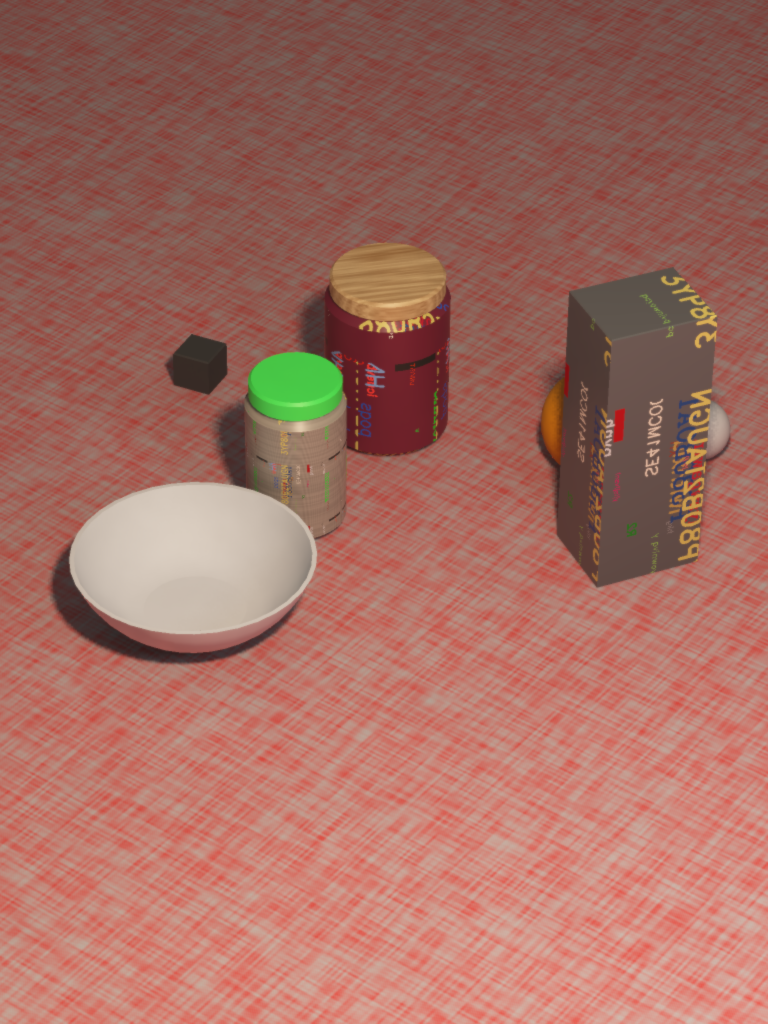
Q1. How far away from the viewer does the spot at pixel (292, 449) sit?
A1. 2.19 m

Q2. which of the spot at pixel (382, 3) and the box at (635, 425) does the camera see from farther away
A2. the spot at pixel (382, 3)

Q3. Has the block at (200, 364) got more than 4.2 m of space between it and the camera? Answer yes or no.
A3. no

Q4. If you stretched a string from the box at (635, 425) straight to the block at (200, 364), how long would it be?
A4. 0.37 m

